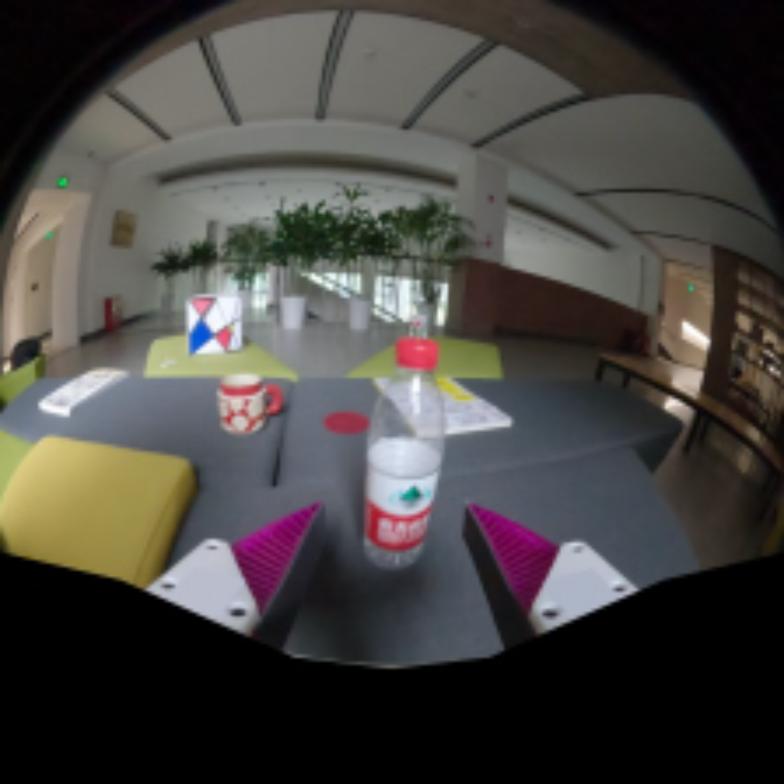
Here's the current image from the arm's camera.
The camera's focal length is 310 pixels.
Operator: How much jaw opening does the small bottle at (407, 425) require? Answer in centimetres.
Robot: That'd be about 5.7 centimetres.
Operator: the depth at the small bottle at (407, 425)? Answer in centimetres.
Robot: It's roughly 23.2 centimetres from the lens.
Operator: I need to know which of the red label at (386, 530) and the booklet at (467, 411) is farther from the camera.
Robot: The booklet.
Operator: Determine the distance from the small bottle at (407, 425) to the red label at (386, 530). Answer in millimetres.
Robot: Roughly 106 millimetres in a straight line.
